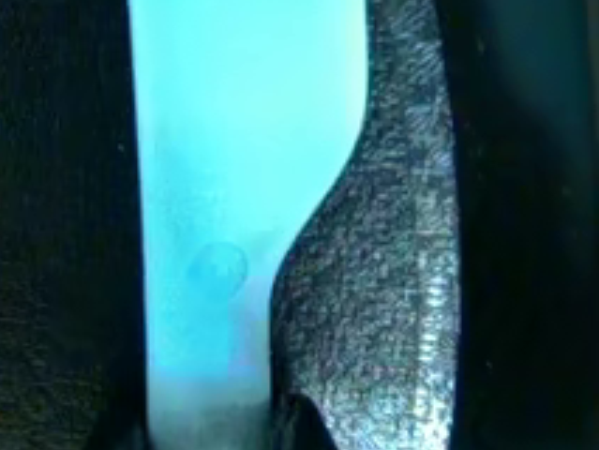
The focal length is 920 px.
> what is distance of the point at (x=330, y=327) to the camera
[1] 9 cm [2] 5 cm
[1]
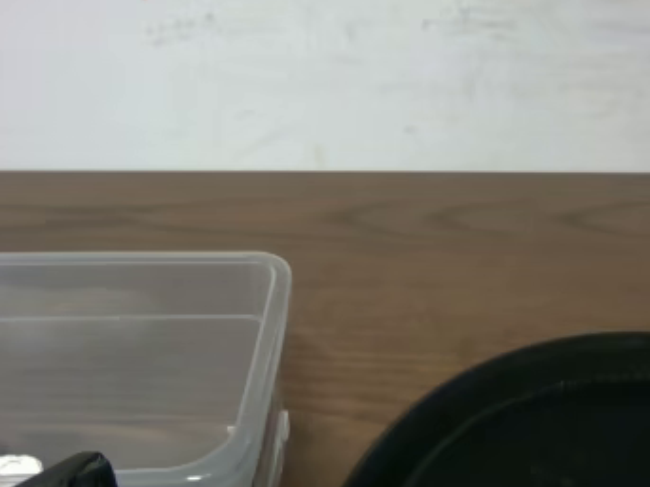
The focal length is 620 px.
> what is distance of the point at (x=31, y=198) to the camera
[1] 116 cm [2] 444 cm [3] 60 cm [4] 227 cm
[3]
